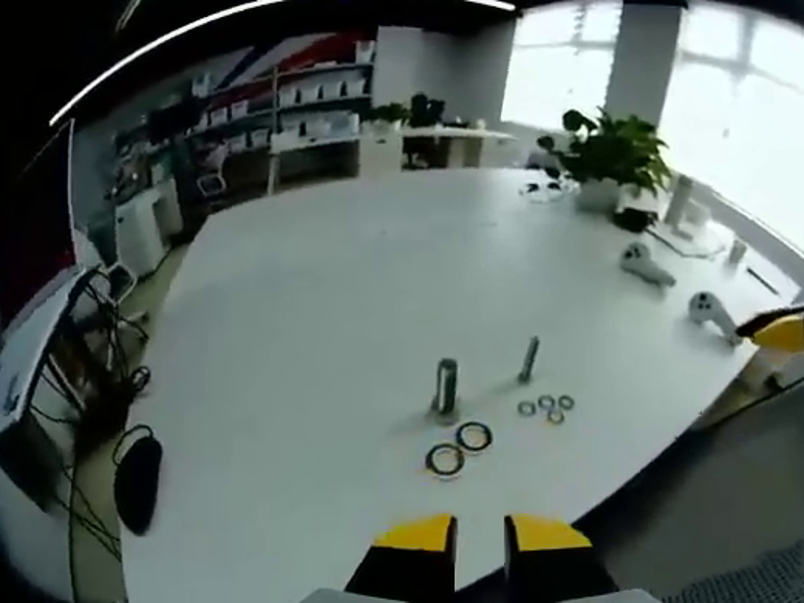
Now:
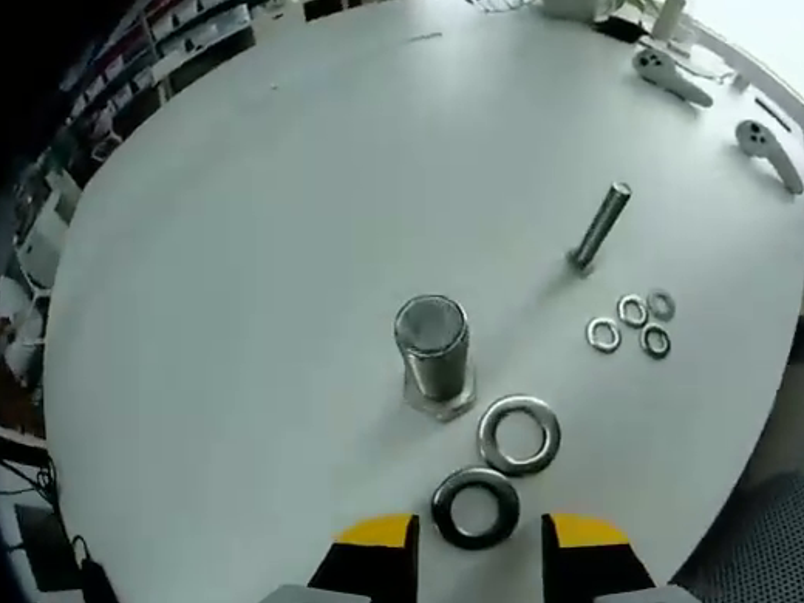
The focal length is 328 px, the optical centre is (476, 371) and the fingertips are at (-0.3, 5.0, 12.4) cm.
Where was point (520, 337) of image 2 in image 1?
[484, 401]
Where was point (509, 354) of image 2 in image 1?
[477, 406]
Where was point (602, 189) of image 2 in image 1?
[529, 338]
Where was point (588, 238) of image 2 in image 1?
[525, 363]
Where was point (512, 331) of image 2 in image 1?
[480, 398]
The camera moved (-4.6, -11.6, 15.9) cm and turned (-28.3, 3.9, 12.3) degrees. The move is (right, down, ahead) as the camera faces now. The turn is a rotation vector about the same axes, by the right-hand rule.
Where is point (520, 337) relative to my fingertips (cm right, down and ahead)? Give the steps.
Same point in image 1: (484, 401)
Lens distortion: small
With the camera's turn undone = (484, 401) rotated by (28.3, -3.9, -12.3) degrees = (449, 232)
Shift in y = 232 − 337 = -105 px
Pixels from centre = 232 − 371 = -139 px
Depth = (focal length × move down − pixels from centre × move ahead) / shift = (328 × (-11.6) − (-139) × 15.9) / (-105) = (-3804.8 − (-2210.1)) / (-105) = -1594.7 / (-105) = 15.2 cm
Right of the camera = (x − centre x) × depth / focal length = (520 − 476) × 15.2 / 328 = 2.0 cm
Down from the camera = (y − centre y) × depth / focal length = (337 − 371) × 15.2 / 328 = -1.6 cm
From the fingertips = (right, down, depth) − fingertips = (2.0, -1.6, 15.2) − (-0.3, 5.0, 12.4) = (2.3, -6.6, 2.8) cm
If I closed now, would that point be between the fingertips? no
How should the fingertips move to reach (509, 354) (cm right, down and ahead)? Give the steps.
Same point in image 1: (477, 406)
Lens distortion: small
With the camera's turn undone = (477, 406) rotated by (28.3, -3.9, -12.3) degrees = (443, 240)
Shift in y = 240 − 354 = -114 px
Pixels from centre = 240 − 371 = -131 px
Depth = (focal length × move down − pixels from centre × move ahead) / shift = (328 × (-11.6) − (-131) × 15.9) / (-114) = (-3804.8 − (-2082.9)) / (-114) = -1721.9 / (-114) = 15.1 cm
Right of the camera = (x − centre x) × depth / focal length = (509 − 476) × 15.1 / 328 = 1.5 cm
Down from the camera = (y − centre y) × depth / focal length = (354 − 371) × 15.1 / 328 = -0.8 cm
From the fingertips = (right, down, depth) − fingertips = (1.5, -0.8, 15.1) − (-0.3, 5.0, 12.4) = (1.8, -5.8, 2.7) cm
If I closed now, would that point be between the fingertips? no
